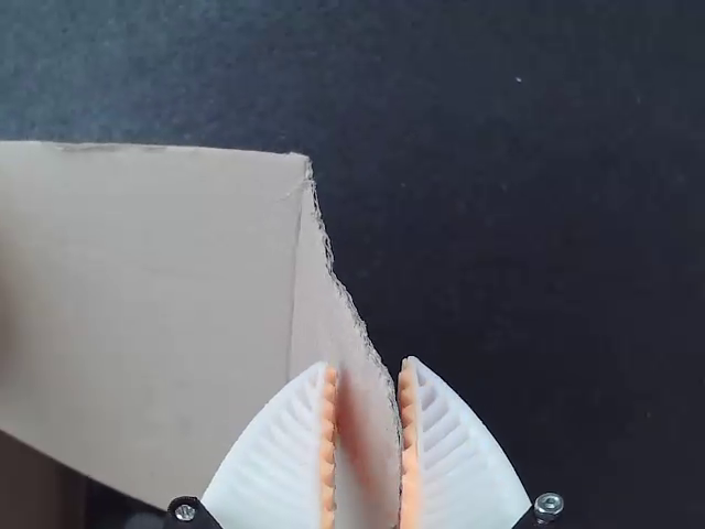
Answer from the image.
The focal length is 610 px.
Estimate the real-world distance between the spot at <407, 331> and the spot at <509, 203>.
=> 0.074 m
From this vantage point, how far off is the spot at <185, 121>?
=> 0.314 m
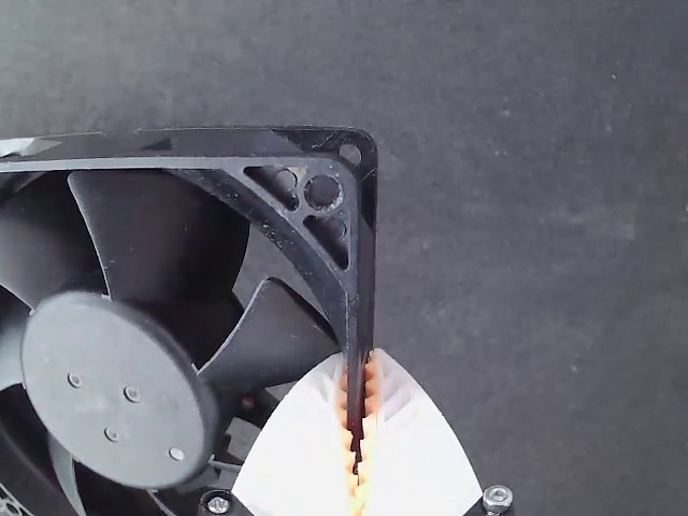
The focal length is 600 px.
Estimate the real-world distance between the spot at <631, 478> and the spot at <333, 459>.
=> 0.203 m
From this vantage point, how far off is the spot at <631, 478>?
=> 0.250 m
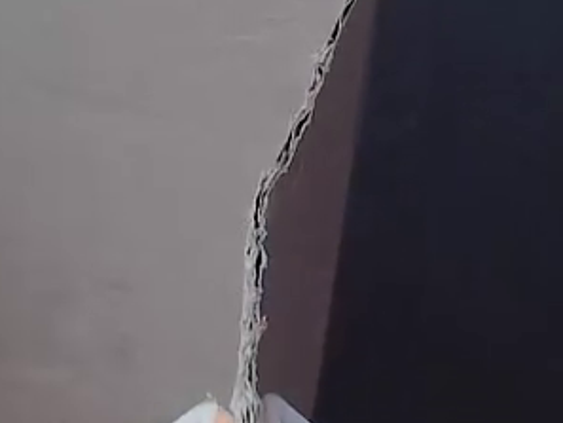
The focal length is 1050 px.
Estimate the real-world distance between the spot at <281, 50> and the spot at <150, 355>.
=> 0.065 m
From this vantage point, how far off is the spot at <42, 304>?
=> 0.200 m
